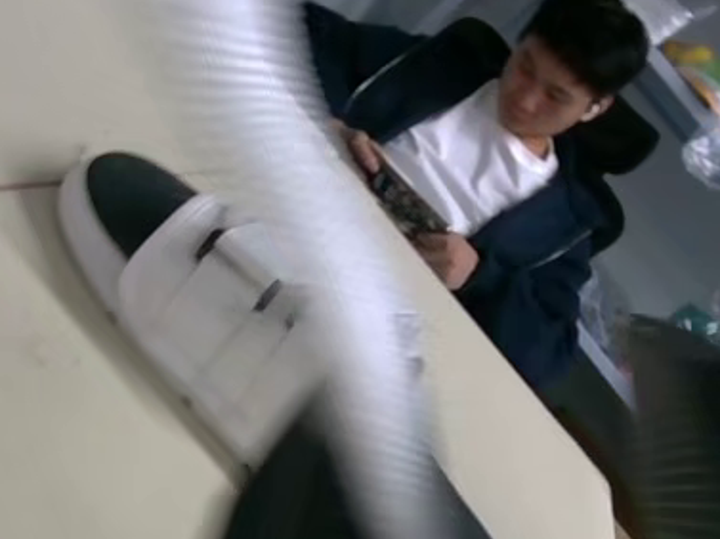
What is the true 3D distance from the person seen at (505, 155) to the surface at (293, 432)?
121.3 cm
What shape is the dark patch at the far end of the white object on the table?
It is a rounded oval.
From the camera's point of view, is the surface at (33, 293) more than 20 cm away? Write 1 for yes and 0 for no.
1
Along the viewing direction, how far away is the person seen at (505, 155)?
124.4 cm
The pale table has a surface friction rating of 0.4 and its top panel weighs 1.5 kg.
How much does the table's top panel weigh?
The table's top panel weighs 1.5 kg.
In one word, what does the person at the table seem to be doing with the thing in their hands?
Looking
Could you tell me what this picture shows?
A tilted, partly blurred view shows a white object with a dark rounded end on a pale table, a blurry ribbed whitish shape across the middle, and a person in a dark jacket and white shirt looking down at something held in both hands.
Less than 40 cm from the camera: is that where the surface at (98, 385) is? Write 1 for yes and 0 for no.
1
